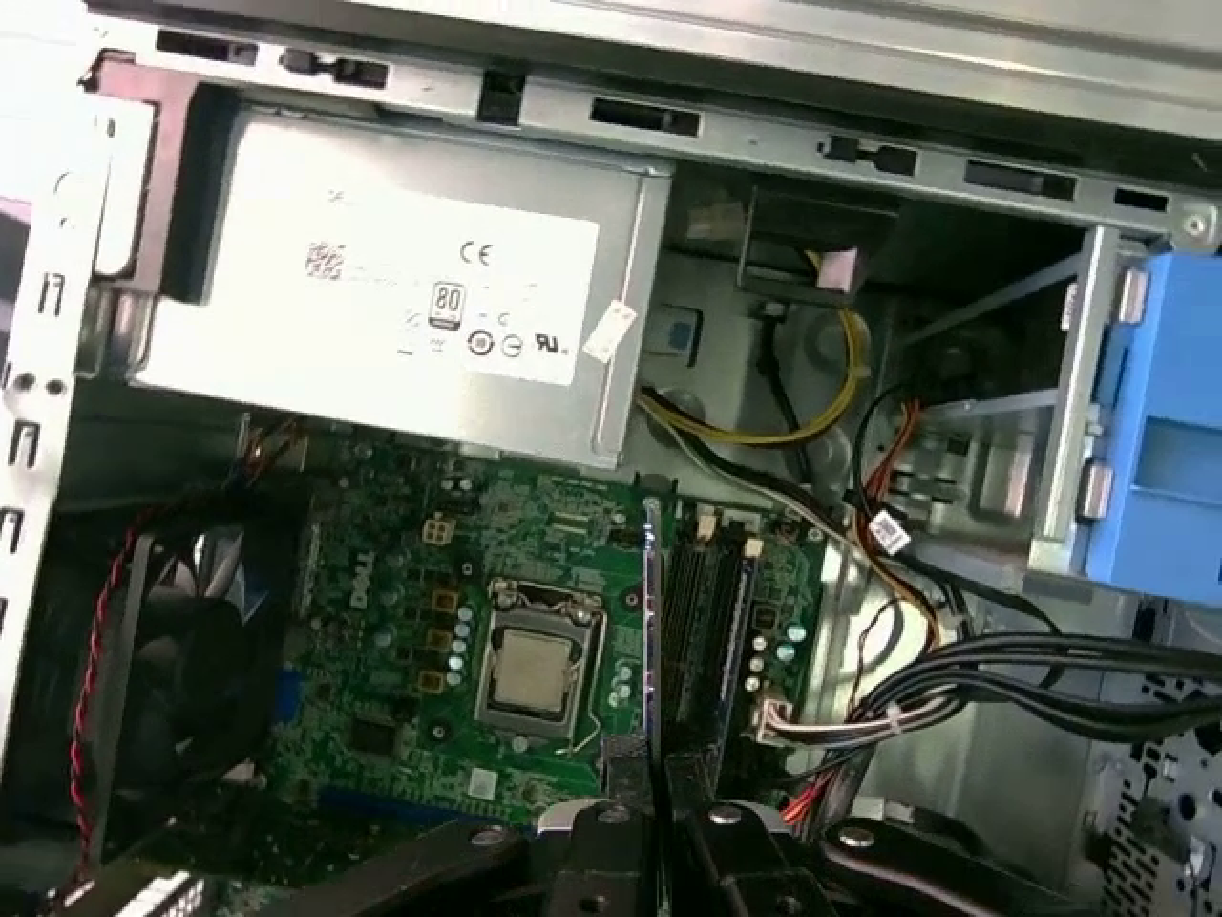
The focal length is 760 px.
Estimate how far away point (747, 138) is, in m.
0.18
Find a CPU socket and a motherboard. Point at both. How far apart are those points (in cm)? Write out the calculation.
CPU socket: pixel (541, 650), depth ≈ 33.2 cm
Motherboard: pixel (461, 673), depth ≈ 33.8 cm
Offset in the image plane ≈ 3.8 cm
Depth offset = 33.8 − 33.2 = 0.6 cm
Total distance = √(offset in the image plane² + depth offset²) = √(3.8² + 0.6²) = 3.8 cm
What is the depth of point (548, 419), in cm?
19.5
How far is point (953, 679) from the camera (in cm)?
26.1
